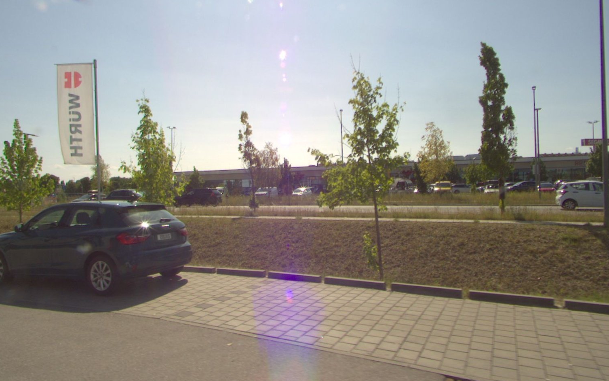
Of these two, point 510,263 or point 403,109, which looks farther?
point 510,263

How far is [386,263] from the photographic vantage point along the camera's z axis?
12.8 metres

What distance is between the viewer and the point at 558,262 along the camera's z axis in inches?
445

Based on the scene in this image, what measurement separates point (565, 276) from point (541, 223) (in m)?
4.60

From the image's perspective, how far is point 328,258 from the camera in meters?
13.6

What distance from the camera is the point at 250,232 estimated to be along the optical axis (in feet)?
52.5

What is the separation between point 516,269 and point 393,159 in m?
4.64

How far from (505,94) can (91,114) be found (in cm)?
1718

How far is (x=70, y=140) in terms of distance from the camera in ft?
50.4

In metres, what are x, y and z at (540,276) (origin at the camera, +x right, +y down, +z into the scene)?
(6.26, 2.21, 10.93)

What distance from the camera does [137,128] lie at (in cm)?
1358

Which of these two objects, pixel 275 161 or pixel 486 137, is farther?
pixel 275 161

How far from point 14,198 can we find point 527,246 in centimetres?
1926

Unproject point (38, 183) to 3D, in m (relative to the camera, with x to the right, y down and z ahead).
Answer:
(-10.94, -0.29, 15.77)

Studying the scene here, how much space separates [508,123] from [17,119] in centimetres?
2038

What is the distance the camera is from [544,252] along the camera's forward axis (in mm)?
11718

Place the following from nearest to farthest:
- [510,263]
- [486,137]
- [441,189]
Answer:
[510,263], [486,137], [441,189]

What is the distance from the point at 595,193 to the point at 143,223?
2307cm

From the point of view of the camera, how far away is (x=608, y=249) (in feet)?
37.2

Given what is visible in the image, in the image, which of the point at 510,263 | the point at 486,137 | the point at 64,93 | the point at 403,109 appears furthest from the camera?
the point at 486,137

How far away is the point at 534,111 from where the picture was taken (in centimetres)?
4009

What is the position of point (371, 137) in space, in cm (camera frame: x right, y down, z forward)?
(168, -129, 1010)

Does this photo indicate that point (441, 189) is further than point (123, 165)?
Yes
